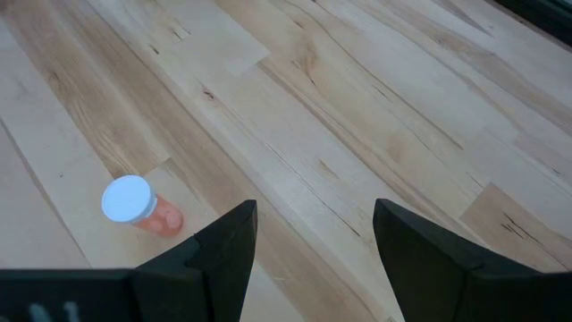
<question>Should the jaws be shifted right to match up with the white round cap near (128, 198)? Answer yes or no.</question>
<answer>no</answer>
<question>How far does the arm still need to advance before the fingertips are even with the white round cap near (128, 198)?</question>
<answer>4.4 centimeters</answer>
